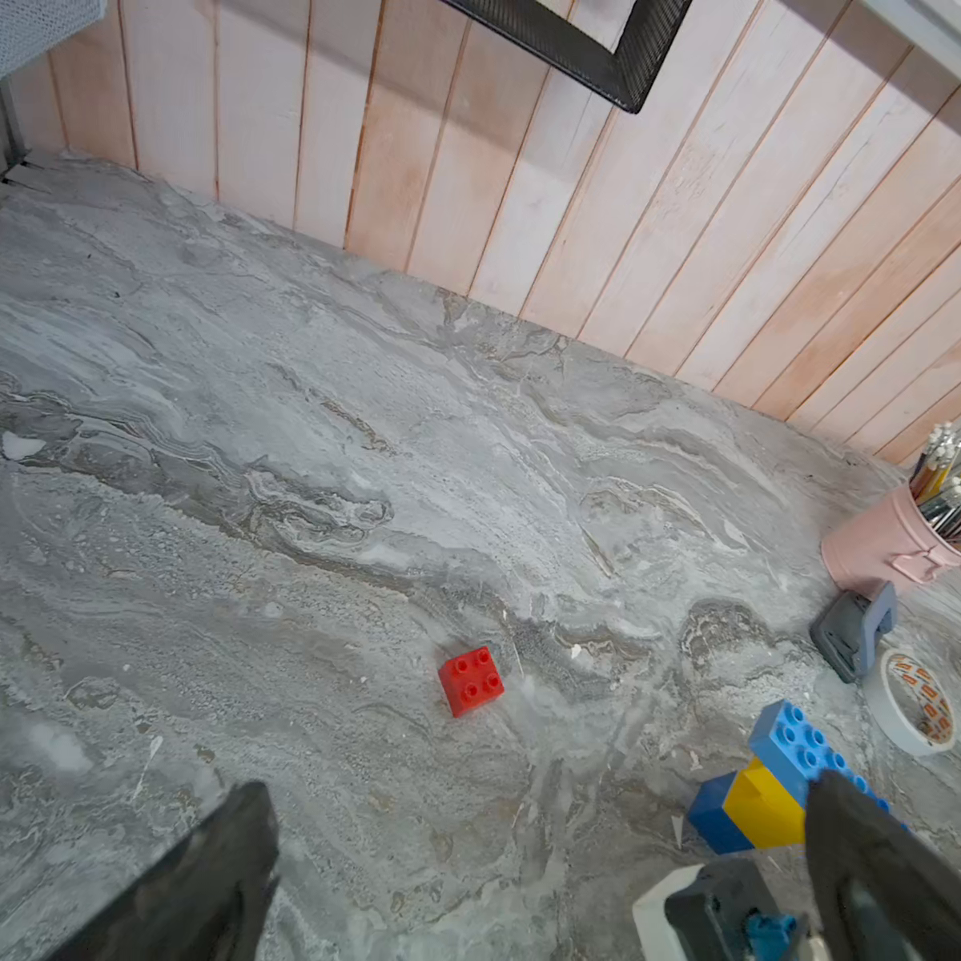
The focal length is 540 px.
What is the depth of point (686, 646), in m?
0.458
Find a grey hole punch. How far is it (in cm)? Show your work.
Position in the image: (846, 622)
Edge pixels: (827, 660), (894, 589)
Apparent size = √((894 - 827)² + (660 - 589)²) = 98 px
True size ≈ 9.9 cm
Distance from the camera = focal length · true size / apparent size = 540 · 9.9 / 98 = 54.6 cm
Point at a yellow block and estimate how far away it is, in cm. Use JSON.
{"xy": [760, 806], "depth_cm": 32.6}
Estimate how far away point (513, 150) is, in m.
0.504
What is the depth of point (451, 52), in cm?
45.2
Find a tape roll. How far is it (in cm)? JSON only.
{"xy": [910, 705], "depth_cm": 53.3}
